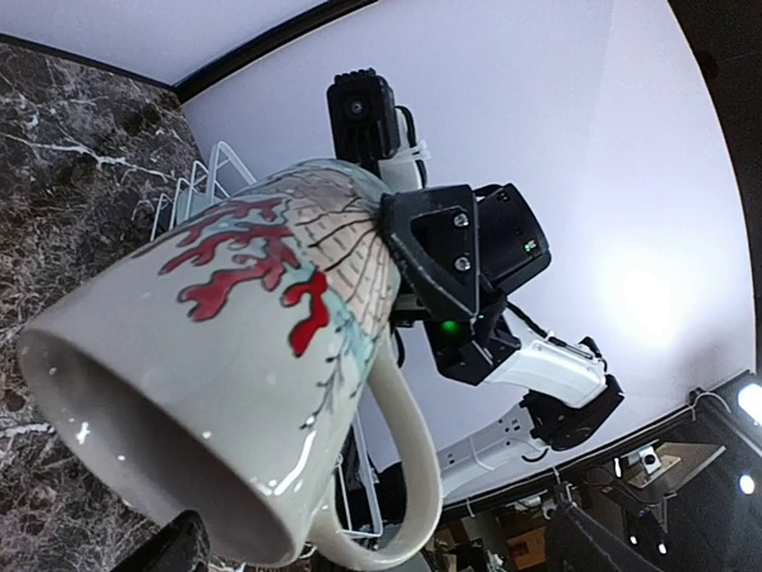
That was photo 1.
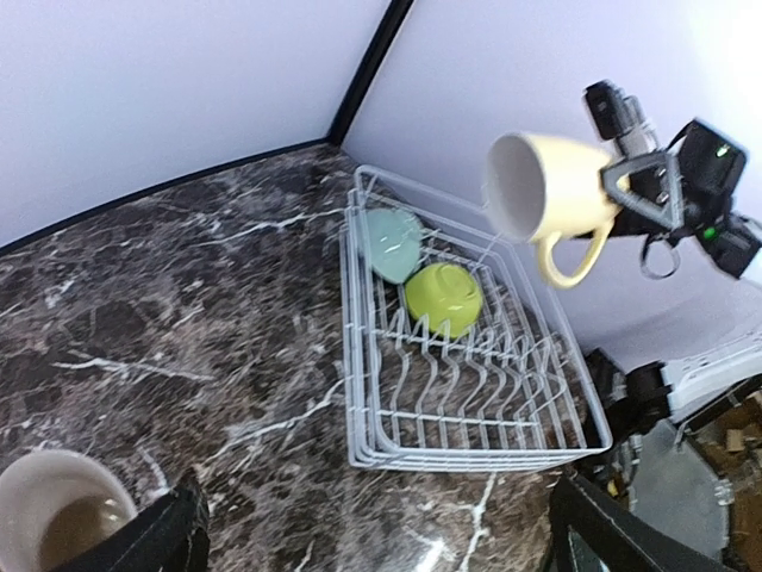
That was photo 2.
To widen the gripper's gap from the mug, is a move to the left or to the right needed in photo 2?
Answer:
Left.
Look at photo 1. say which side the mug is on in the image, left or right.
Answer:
Left.
